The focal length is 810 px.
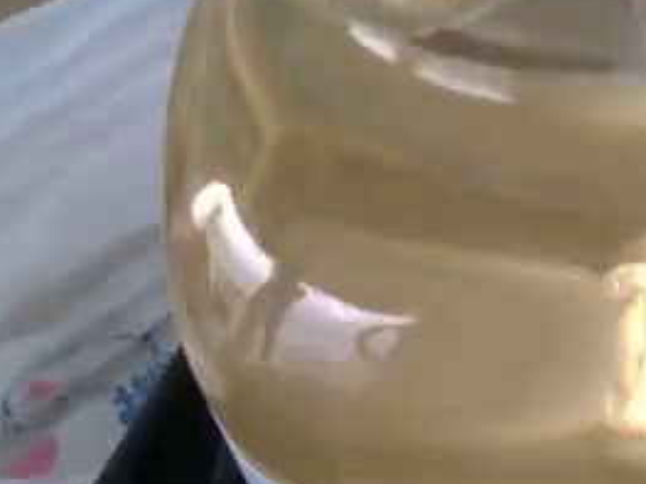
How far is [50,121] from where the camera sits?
35.9 cm

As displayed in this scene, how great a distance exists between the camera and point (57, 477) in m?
0.364

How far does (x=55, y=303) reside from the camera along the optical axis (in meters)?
0.418

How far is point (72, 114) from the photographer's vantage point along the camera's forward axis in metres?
0.363

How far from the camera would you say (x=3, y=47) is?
1.096 feet
